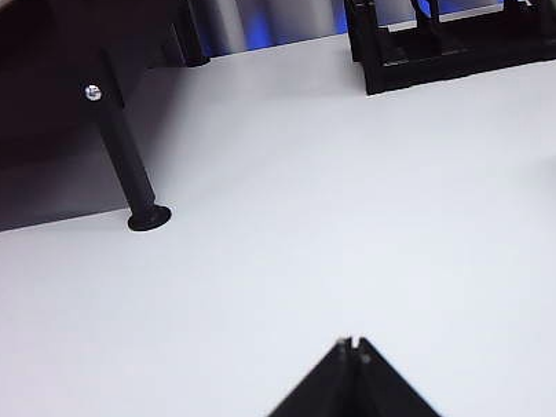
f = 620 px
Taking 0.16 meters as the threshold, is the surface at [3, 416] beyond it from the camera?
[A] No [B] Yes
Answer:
B
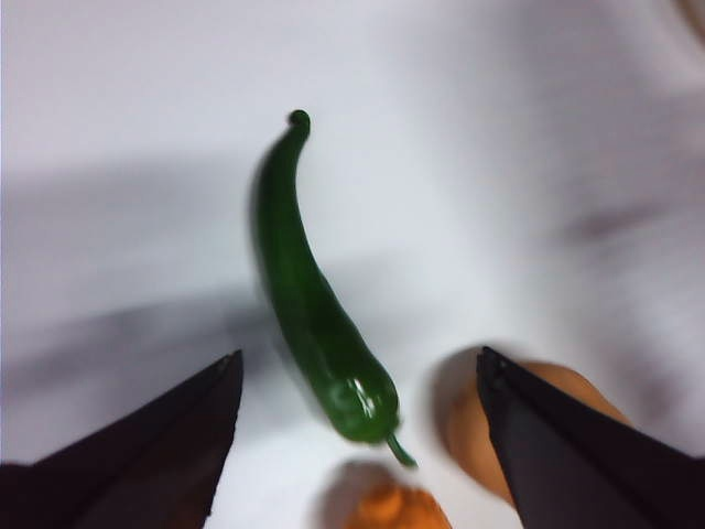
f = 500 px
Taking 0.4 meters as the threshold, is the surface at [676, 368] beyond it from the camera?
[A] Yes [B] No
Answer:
B
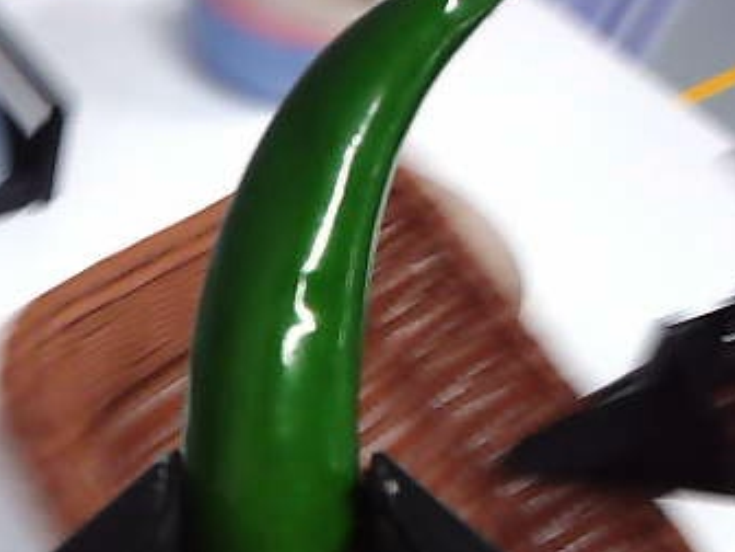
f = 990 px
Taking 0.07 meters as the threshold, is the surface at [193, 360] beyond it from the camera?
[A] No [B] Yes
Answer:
B
